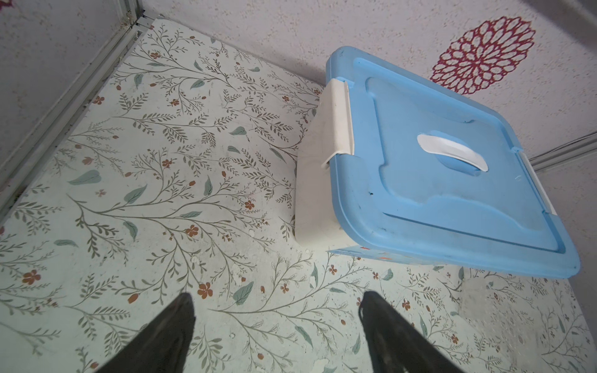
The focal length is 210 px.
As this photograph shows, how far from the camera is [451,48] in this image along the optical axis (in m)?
0.455

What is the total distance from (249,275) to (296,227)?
0.098 metres

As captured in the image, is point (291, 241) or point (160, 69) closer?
point (291, 241)

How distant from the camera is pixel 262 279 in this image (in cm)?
29.9

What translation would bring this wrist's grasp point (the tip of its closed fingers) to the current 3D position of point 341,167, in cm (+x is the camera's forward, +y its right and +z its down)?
(9.6, 5.5, -6.6)

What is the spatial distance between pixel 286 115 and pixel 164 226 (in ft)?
0.977

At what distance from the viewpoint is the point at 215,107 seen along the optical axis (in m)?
0.391

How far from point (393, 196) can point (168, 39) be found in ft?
1.612

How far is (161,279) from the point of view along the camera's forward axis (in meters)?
0.261

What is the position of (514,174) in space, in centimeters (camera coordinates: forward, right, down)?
(28.5, 31.8, -1.3)

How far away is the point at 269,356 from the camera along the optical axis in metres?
0.265

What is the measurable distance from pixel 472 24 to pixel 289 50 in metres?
0.370

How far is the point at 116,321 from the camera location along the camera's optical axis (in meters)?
0.233

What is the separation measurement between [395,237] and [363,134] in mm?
99

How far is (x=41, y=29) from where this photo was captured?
29.8 centimetres

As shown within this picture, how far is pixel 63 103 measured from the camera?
33.8 centimetres

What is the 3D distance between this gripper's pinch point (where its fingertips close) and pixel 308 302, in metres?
0.243

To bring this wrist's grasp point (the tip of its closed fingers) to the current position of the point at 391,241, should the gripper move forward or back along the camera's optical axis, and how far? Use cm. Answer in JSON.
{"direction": "forward", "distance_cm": 7.7}

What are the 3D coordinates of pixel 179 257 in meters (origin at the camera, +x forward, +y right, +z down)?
(0.277, -0.134, 0.090)

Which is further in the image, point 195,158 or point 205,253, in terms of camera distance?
point 195,158

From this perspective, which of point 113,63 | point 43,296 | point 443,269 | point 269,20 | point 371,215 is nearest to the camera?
point 371,215

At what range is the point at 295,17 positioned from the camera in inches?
17.32

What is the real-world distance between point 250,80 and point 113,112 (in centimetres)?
25.2

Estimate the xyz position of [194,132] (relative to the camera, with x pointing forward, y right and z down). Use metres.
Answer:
(0.356, -0.147, -0.083)

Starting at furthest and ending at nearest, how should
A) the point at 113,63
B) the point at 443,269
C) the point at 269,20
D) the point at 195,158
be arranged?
the point at 269,20 > the point at 443,269 > the point at 113,63 > the point at 195,158

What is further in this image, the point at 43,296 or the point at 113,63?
the point at 113,63

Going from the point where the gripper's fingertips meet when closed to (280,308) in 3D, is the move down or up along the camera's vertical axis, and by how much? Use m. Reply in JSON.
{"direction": "down", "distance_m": 0.110}
